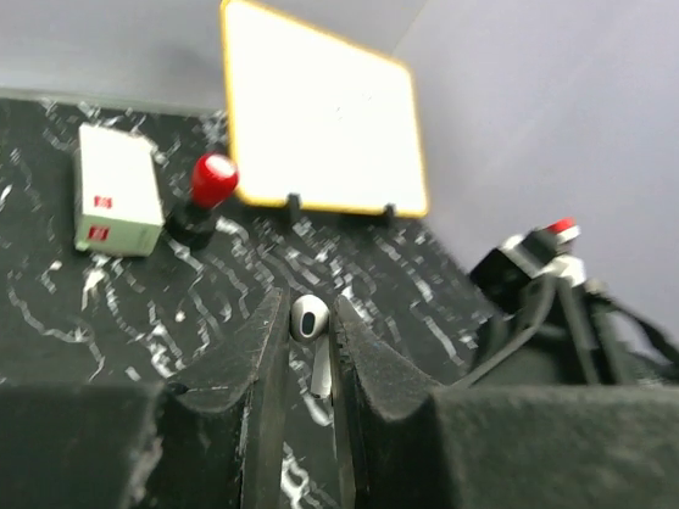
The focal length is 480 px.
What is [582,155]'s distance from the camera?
58.1cm

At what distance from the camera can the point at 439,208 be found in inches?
27.79

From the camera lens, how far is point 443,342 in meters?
0.50

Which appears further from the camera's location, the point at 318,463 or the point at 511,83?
the point at 511,83

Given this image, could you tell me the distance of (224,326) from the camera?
359 millimetres

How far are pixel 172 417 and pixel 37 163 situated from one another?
0.41 m

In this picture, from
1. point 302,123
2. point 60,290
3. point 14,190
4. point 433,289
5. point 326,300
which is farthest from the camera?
point 433,289

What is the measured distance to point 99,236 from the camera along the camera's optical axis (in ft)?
1.07

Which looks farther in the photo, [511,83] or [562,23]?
[511,83]

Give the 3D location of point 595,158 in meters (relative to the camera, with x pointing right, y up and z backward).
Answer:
(0.301, 0.113, -0.573)

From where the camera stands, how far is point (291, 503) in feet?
0.96

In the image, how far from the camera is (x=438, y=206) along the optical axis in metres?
0.71

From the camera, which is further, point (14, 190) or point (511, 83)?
point (511, 83)

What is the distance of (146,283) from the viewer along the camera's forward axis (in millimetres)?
346

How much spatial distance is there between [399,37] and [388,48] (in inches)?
0.86

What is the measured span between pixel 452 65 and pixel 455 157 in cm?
12.8

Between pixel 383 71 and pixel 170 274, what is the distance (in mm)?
403

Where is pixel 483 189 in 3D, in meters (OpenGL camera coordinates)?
(0.196, 0.089, -0.662)

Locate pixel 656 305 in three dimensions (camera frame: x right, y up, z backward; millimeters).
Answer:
(356, -57, -553)

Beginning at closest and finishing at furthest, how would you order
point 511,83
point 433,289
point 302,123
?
point 302,123 → point 433,289 → point 511,83

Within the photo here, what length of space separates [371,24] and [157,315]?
522 mm

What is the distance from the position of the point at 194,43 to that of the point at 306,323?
0.49 m

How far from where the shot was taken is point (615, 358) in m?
0.24
